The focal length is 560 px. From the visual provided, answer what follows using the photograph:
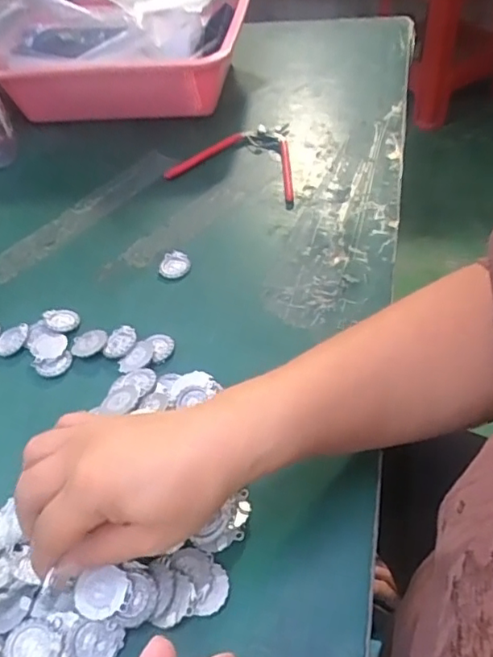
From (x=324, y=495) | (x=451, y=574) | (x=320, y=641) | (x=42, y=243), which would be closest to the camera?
(x=451, y=574)

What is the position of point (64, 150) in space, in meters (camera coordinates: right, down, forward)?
(-0.210, -0.207, 0.645)

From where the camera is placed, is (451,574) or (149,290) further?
(149,290)

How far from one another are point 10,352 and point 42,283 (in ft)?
0.249

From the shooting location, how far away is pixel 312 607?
308 mm

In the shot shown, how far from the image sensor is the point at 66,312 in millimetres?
467

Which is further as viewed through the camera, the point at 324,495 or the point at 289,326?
the point at 289,326

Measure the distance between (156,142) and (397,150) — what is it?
270 mm

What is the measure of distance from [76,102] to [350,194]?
341mm

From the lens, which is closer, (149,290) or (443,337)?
(443,337)

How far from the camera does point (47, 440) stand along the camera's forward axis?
29.4 centimetres

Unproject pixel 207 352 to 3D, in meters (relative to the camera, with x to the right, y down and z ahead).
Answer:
(-0.031, 0.018, 0.436)

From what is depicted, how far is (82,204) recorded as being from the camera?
0.573 meters

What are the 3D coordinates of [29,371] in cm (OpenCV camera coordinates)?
(-17.1, 3.4, 43.8)

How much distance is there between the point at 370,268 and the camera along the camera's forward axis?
0.473m

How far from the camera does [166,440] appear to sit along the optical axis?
26.9 centimetres

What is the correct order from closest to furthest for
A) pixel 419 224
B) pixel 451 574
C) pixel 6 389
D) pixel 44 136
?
pixel 451 574
pixel 6 389
pixel 44 136
pixel 419 224

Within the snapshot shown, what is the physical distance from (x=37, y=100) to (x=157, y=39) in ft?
0.517

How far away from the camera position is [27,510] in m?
0.282

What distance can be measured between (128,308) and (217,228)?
120 millimetres

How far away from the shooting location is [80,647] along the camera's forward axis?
299 mm

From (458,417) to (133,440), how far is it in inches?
7.24

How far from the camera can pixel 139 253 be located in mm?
517
